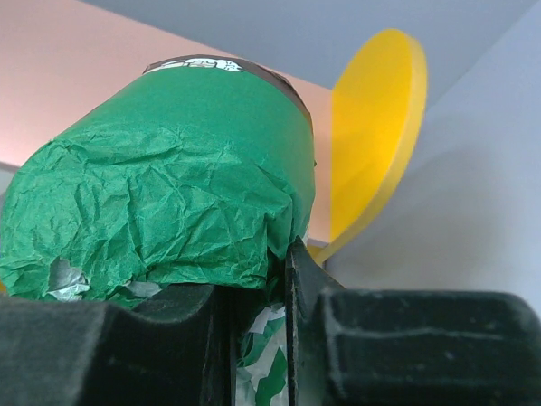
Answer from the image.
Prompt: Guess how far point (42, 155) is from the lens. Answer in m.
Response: Maybe 0.105 meters.

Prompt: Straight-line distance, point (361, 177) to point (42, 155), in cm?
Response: Best guess: 22.6 centimeters.

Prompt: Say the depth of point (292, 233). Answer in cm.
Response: I'd say 11.8 centimeters.

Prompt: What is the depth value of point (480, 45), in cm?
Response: It's roughly 48.1 centimeters from the lens.

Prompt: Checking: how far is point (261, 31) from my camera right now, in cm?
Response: Depth: 51.0 centimeters.

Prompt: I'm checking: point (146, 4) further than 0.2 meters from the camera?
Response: Yes.

